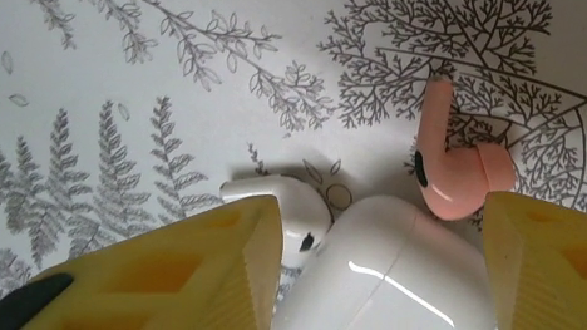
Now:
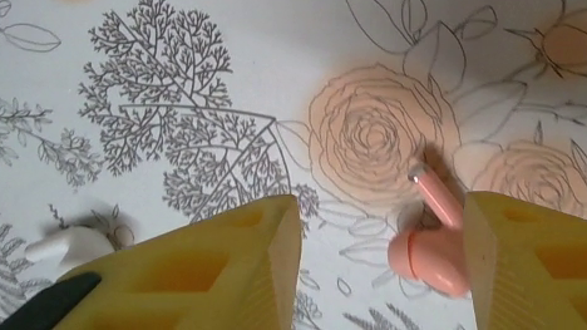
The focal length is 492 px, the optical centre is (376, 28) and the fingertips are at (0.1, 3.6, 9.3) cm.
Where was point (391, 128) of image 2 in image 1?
out of view
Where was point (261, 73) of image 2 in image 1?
out of view
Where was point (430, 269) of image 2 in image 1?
out of view
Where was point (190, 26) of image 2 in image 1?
out of view
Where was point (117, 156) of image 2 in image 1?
[356, 105]
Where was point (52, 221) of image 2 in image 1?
[247, 163]
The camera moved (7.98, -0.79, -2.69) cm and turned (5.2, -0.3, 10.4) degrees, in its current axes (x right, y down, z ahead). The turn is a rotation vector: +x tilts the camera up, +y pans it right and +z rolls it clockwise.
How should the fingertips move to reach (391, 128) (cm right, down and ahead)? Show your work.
In image 1: out of view, so can't triangulate
Depth by eye ≈ 12.8 cm
Right of the camera = (x - centre x) × depth / focal length = (391 - 376) × 12.8 / 492 = 0.4 cm
Down from the camera = (y - centre y) × depth / focal length = (128 - 28) × 12.8 / 492 = 2.6 cm
From the fingertips = (right, down, depth) - fingertips = (0.4, 2.6, 12.8) - (0.1, 3.6, 9.3) = (0.3, -1.0, 3.5) cm
Between the fingers? no
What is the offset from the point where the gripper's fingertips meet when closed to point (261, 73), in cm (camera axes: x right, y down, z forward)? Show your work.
In image 1: out of view, so can't triangulate
Depth by eye ≈ 13.4 cm
Right of the camera = (x - centre x) × depth / focal length = (261 - 376) × 13.4 / 492 = -3.1 cm
Down from the camera = (y - centre y) × depth / focal length = (73 - 28) × 13.4 / 492 = 1.2 cm
From the fingertips = (right, down, depth) - fingertips = (-3.1, 1.2, 13.4) - (0.1, 3.6, 9.3) = (-3.2, -2.4, 4.1) cm
Between the fingers? no
